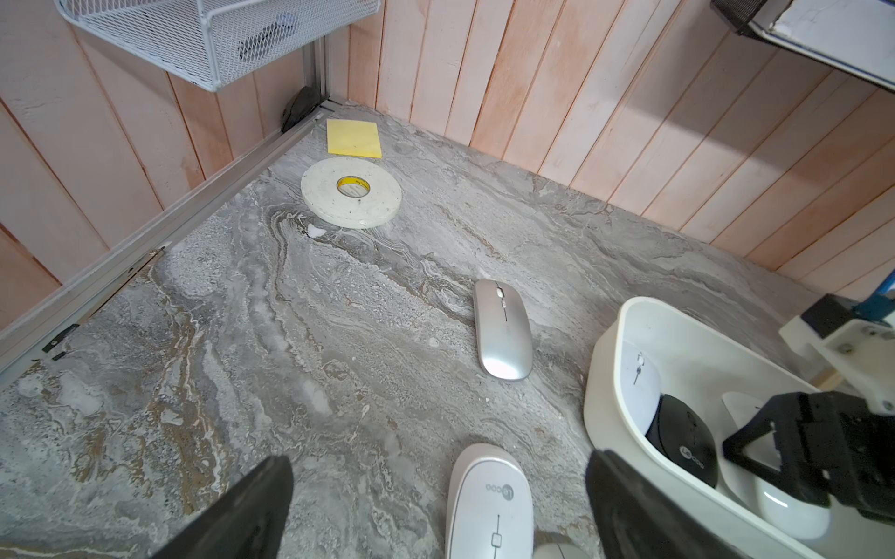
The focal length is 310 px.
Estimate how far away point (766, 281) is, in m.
0.511
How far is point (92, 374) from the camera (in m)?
0.224
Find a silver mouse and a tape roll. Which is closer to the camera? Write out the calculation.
Silver mouse: pixel (505, 337), depth ≈ 29.6 cm
Tape roll: pixel (350, 193), depth ≈ 39.8 cm
Comparison: 29.6 < 39.8
Answer: silver mouse
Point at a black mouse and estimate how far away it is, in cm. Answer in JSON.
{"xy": [683, 435], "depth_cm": 27.0}
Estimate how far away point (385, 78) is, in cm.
54.1
